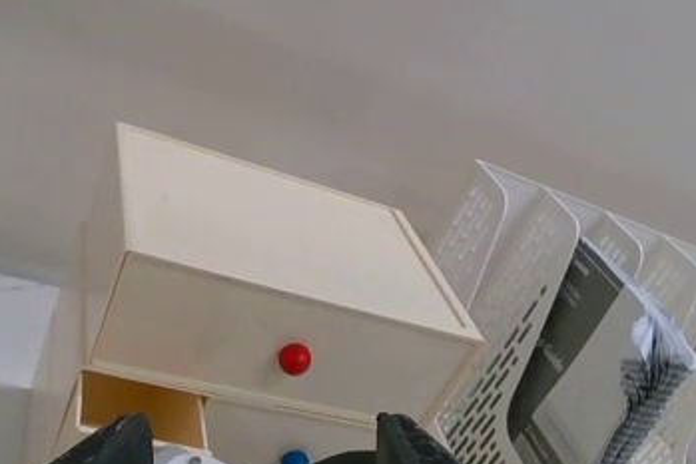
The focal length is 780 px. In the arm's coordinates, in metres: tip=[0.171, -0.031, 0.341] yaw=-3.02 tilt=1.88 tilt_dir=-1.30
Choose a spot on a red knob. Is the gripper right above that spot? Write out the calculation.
Red knob: pixel (294, 357)
Going straight down, the gripper lands: below the image
Gap right in the image ≈ 0.066 m
Gap up in the image ≈ 0.260 m
Image right, in the arm's axes = (cos(yaw), sin(yaw)) = (cos(-3.02), sin(-3.02)) = (-0.993, -0.121)
Image up, in the arm's axes = (-sin(yaw), cos(yaw)) = (0.121, -0.993)
Move = gap right · image right + gap up · image up = 0.066 · (-0.993, -0.121) + 0.260 · (0.121, -0.993) = (-0.034, -0.266) m
Goal = tip + move = (0.171, -0.031) + (-0.034, -0.266) = (0.137, -0.297) m
Distance to move = √((-0.034)² + (-0.266)²) = 0.268 m
Lined up (within 0.02 m)? 0.268 ≥ 0.02, so no
